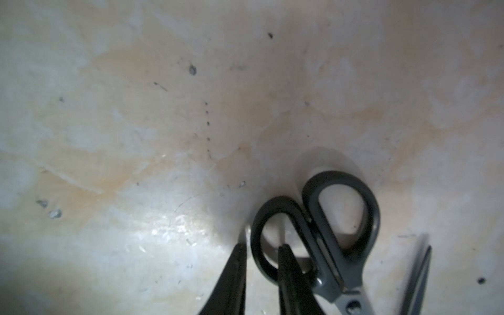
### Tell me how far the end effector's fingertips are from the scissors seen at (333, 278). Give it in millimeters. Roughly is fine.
I estimate 46 mm.

